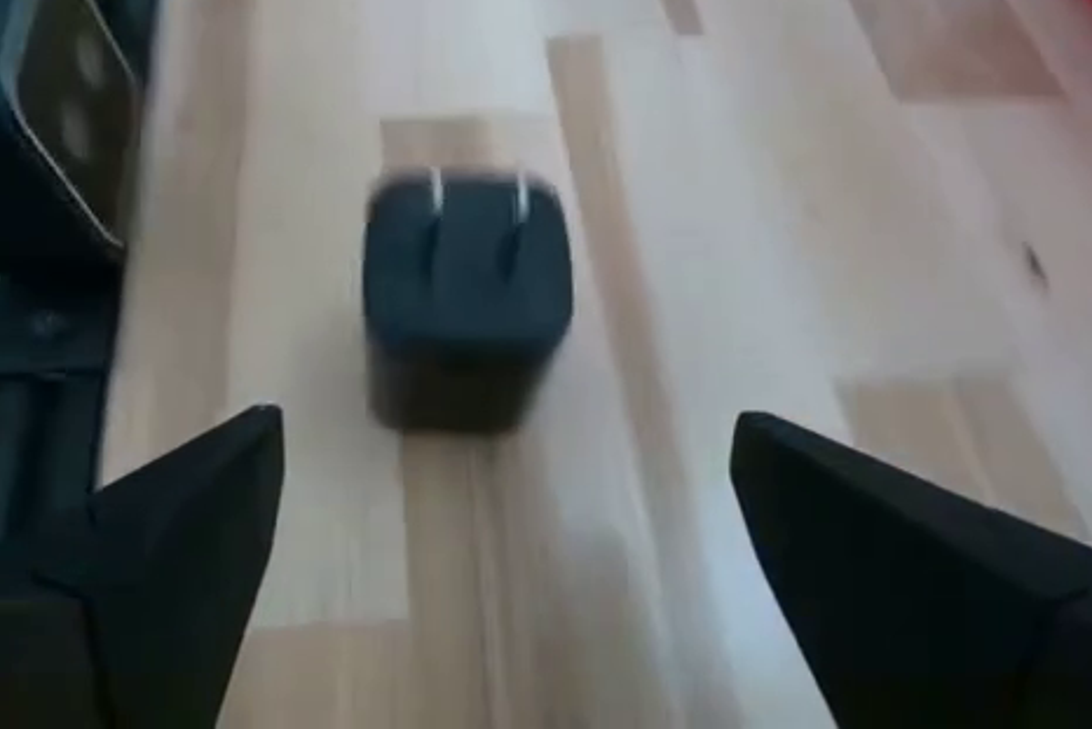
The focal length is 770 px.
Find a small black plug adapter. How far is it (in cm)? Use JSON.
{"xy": [465, 294], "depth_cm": 11.3}
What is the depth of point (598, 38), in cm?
19.5
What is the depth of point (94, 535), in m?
0.07
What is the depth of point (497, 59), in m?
0.19
